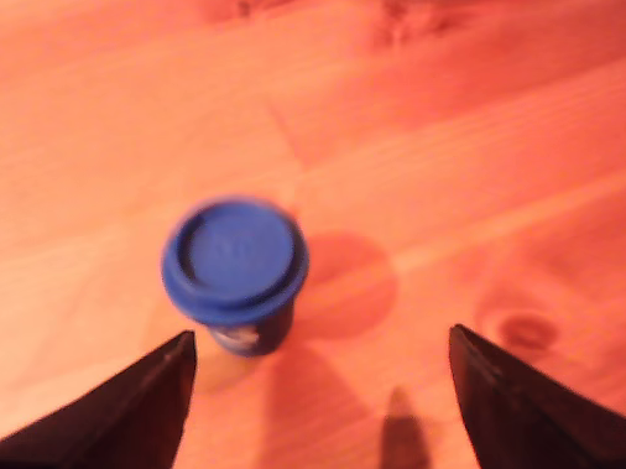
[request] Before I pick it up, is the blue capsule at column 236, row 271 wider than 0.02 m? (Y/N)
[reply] Y
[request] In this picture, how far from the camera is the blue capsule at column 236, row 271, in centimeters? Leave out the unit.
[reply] 13.1
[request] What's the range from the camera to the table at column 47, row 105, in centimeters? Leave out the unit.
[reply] 22.8
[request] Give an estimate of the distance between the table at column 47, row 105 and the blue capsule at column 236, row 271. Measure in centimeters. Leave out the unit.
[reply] 14.3
